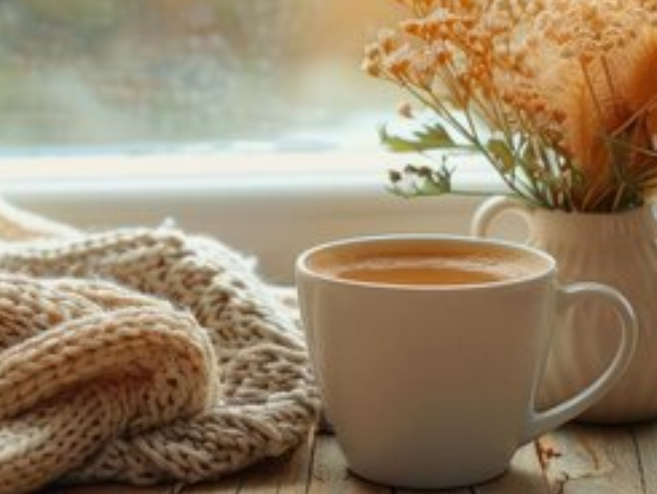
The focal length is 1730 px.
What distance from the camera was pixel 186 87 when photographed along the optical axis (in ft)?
3.97

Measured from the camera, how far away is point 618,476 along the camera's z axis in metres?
0.84

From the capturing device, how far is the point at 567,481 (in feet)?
2.72

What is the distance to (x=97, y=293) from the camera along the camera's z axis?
2.71 feet

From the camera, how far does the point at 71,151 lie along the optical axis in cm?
121

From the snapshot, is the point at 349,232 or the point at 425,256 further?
the point at 349,232

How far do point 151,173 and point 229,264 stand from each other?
289 mm

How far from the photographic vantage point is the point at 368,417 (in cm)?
79

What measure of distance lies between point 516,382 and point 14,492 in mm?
231

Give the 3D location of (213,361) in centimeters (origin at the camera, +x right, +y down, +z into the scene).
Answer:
(-5, 5, 82)

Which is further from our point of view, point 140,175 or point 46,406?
point 140,175

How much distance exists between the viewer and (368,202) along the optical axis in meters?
1.13

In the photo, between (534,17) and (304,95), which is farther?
(304,95)

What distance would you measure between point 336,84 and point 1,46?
0.24 metres

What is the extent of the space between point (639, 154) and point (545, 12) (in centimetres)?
9

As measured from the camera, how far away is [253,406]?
838 millimetres

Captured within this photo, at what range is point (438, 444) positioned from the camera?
793 mm

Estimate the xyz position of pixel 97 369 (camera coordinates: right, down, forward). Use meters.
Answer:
(-0.10, 0.06, 0.78)

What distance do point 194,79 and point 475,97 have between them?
0.37 meters

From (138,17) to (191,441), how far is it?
18.1 inches

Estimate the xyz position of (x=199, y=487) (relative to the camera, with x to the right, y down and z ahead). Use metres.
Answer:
(-0.06, 0.11, 0.81)
